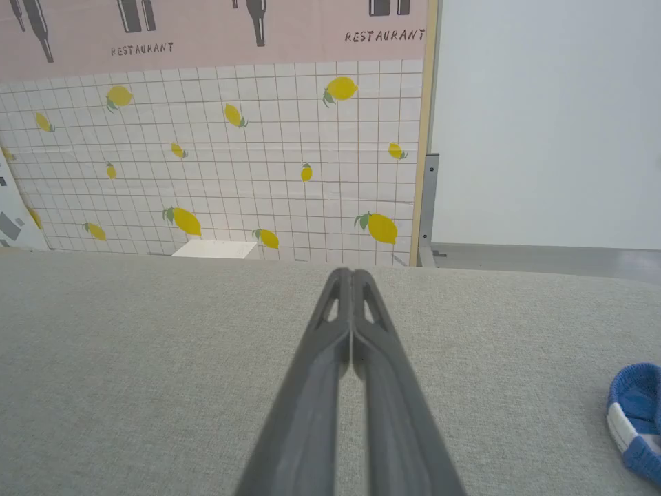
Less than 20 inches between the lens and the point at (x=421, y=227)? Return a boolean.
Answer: False
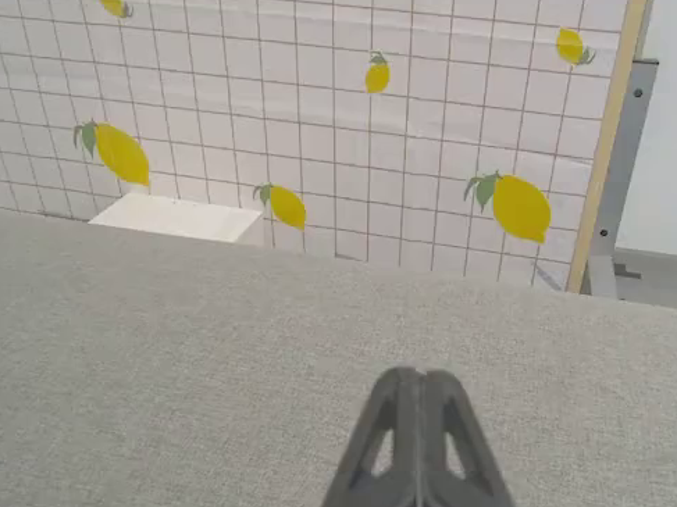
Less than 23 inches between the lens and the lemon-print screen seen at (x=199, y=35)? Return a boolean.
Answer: False
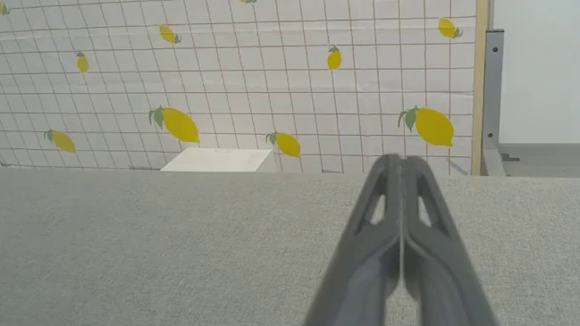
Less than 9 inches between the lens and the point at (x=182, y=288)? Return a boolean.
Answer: False
